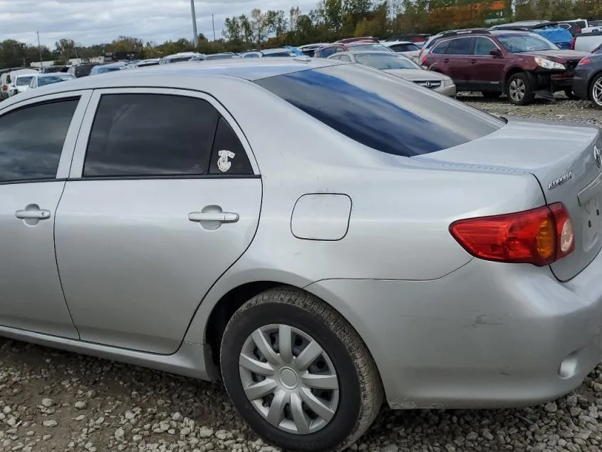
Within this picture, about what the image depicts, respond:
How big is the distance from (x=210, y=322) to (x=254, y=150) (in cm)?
78

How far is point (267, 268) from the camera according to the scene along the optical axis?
9.89ft

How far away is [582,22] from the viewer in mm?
37423

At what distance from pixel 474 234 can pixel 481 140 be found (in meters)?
0.88

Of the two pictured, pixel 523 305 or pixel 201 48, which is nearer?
pixel 523 305

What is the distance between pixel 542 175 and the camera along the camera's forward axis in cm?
289

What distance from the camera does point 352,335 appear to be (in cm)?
297

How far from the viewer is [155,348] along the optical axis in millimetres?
3521

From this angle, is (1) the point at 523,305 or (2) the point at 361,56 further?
(2) the point at 361,56

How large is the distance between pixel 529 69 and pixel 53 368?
14.4 meters

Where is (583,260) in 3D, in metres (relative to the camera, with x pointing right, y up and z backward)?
(1.10, -0.14, -3.08)

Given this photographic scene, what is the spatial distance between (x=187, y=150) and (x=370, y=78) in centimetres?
111

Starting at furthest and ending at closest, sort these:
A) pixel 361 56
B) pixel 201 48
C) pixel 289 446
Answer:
pixel 201 48 > pixel 361 56 > pixel 289 446

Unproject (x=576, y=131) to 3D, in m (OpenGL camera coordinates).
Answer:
(1.25, 0.43, -3.62)

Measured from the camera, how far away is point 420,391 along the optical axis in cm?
295

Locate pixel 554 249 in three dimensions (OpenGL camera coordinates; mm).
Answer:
(911, -88, -2851)

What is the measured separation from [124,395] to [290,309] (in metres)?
1.37

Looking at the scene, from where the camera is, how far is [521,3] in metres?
60.0

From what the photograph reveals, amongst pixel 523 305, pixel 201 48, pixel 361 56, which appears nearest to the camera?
pixel 523 305

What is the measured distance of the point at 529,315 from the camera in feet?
8.98

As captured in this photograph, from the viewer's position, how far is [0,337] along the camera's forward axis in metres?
4.78

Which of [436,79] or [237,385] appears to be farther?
[436,79]

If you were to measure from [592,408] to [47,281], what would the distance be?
8.63 ft
